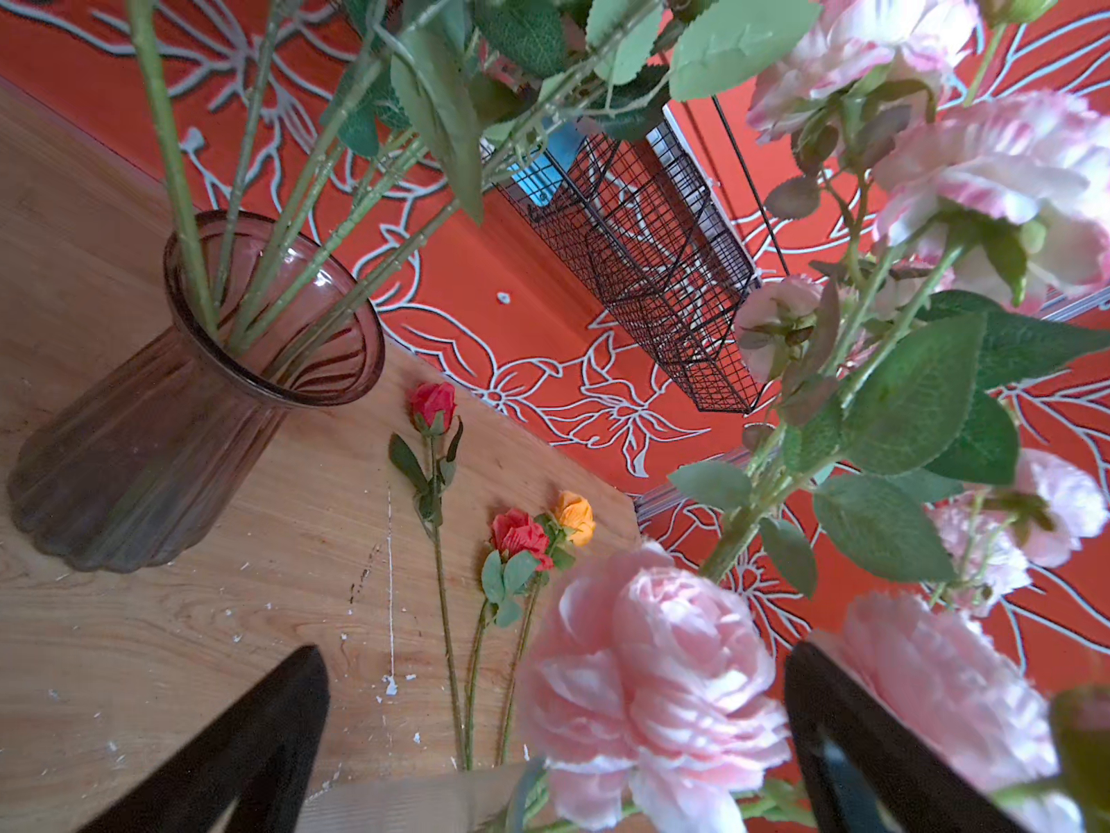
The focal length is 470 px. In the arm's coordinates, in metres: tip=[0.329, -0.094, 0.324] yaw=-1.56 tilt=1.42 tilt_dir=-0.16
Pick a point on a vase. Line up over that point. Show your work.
Vase: at (127, 475)
Going straight down, the gripper lands: below the image
Offset right in the image ≈ -0.077 m
Offset up in the image ≈ 0.119 m
Image right, in the arm's axes = (cos(yaw), sin(yaw)) = (cos(-1.56), sin(-1.56)) = (0.011, -1.000)
Image up, in the arm's axes = (-sin(yaw), cos(yaw)) = (1.000, 0.011)
Move = offset right × image right + offset up × image up = -0.077 × (0.011, -1.000) + 0.119 × (1.000, 0.011) = (0.118, 0.078) m
Goal = tip + move = (0.329, -0.094) + (0.118, 0.078) = (0.447, -0.016) m
Distance to move = √(0.118² + 0.078²) = 0.141 m
Already lined up (within 0.02 m)? 0.141 ≥ 0.02, so no
